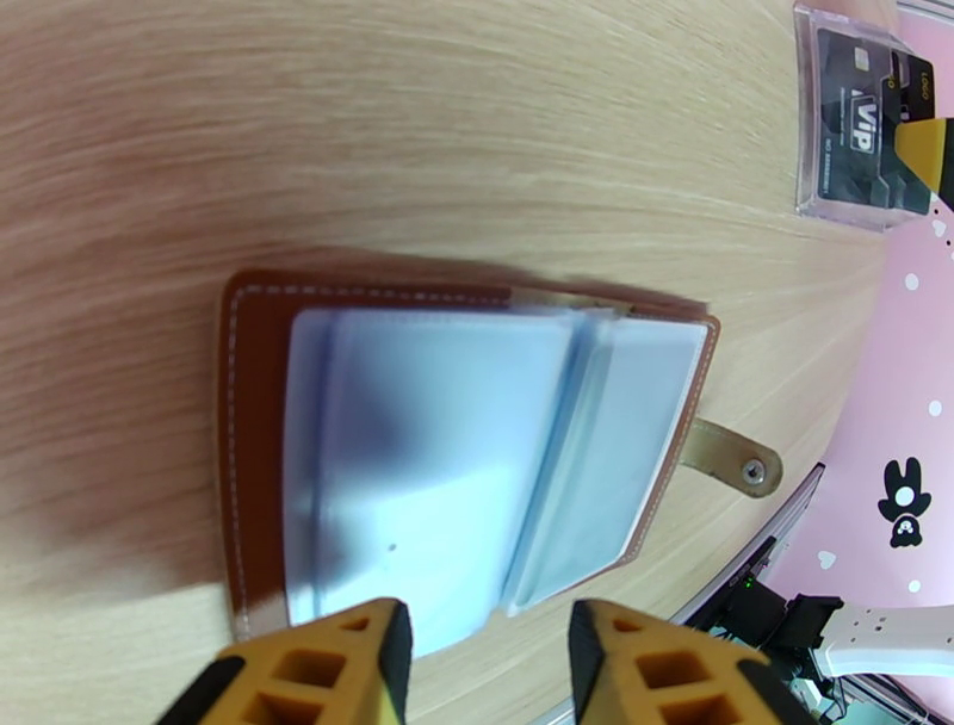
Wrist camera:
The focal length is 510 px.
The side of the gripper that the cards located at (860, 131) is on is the right.
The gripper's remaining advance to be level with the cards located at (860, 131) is 14 centimetres.
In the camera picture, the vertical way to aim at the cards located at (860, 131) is up.
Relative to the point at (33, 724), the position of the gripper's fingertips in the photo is higher.
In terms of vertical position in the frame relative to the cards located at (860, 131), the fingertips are further down.
